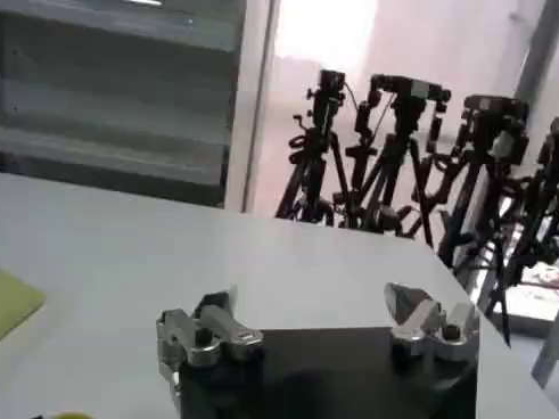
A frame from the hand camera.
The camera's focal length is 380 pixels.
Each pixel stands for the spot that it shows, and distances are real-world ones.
* **point column 363, row 150 to point column 445, row 81 dist:** 68 cm
* **point column 454, row 34 observed depth:** 148 cm
* **point column 549, row 26 → point column 67, row 108 length:** 187 cm
* **spatial distance point column 454, row 34 to point column 251, row 139:** 93 cm
* **farther object (point column 67, row 108 | point column 363, row 150):** Point column 67, row 108
* **depth reading for point column 445, row 81:** 153 cm
* **point column 549, row 26 depth estimate:** 143 cm
